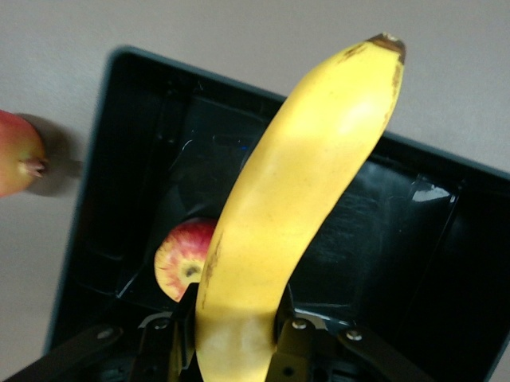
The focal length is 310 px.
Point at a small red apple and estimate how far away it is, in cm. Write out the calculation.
Position in the image: (182, 259)
Endpoints: (168, 296), (190, 220)
Apparent size = √((190 - 168)² + (296 - 220)²) = 79 px
Physical size ≈ 6.4 cm
Depth = focal length × physical size / apparent size = 310 × 6.4 / 79 = 25.1 cm
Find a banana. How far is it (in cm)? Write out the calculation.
Position in the image: (304, 182)
Endpoints: (236, 179), (323, 221)
Apparent size = √((323 - 236)² + (221 - 179)²) = 97 px
Physical size ≈ 3.6 cm
Depth = focal length × physical size / apparent size = 310 × 3.6 / 97 = 11.5 cm
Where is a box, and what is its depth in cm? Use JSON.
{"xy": [398, 239], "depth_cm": 31.2}
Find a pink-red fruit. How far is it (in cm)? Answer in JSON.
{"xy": [15, 151], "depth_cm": 24.3}
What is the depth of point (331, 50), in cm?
27.9
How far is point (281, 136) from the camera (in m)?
0.106
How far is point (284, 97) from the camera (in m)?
0.188
